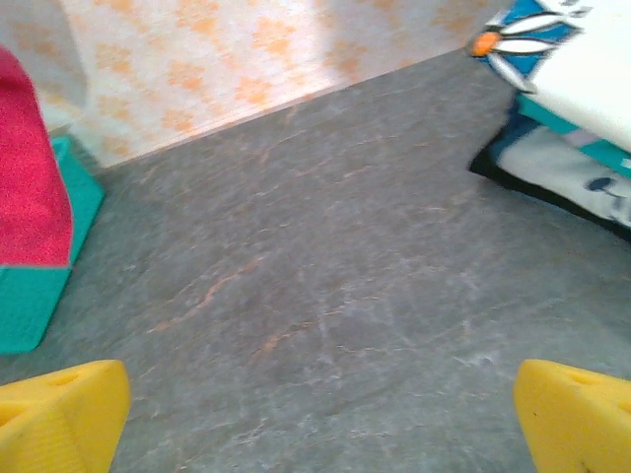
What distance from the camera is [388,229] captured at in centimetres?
40.2

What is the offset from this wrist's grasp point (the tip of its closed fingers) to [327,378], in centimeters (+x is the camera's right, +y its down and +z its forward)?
(0.7, 10.1, 26.7)

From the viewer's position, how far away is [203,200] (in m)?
0.55

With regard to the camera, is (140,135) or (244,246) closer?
(244,246)

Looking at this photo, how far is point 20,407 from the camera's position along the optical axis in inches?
2.77

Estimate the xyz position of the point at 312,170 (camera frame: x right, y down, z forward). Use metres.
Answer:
(-0.010, -0.079, 0.487)

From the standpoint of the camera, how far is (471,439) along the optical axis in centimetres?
29.1

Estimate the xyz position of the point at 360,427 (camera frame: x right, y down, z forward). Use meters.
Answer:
(0.035, 0.167, 0.329)

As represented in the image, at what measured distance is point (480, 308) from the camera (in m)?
0.33

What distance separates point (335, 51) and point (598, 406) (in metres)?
0.51

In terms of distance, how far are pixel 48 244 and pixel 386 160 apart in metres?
0.37

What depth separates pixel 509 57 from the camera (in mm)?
233

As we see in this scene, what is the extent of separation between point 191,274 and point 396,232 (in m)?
0.27

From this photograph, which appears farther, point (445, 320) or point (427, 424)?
point (445, 320)

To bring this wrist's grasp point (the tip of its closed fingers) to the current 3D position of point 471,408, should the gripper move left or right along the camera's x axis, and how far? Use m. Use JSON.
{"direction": "right", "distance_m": 0.119}

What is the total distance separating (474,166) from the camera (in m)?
0.36

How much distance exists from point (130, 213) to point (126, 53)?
23.8 centimetres

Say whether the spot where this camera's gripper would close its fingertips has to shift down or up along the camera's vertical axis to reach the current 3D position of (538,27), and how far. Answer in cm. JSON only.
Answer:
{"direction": "up", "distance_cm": 15.7}

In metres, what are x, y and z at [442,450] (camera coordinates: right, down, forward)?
(0.095, 0.169, 0.296)

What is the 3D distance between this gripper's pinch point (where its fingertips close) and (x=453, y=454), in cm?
26.0

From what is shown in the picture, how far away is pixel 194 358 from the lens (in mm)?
436

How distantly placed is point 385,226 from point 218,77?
0.33 metres

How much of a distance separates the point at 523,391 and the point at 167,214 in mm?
560

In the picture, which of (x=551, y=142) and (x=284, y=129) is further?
(x=284, y=129)

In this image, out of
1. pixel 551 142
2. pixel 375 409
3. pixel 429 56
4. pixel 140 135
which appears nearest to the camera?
pixel 551 142

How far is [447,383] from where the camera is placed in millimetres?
315

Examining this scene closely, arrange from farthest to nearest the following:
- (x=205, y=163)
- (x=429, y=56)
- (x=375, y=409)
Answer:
1. (x=205, y=163)
2. (x=429, y=56)
3. (x=375, y=409)
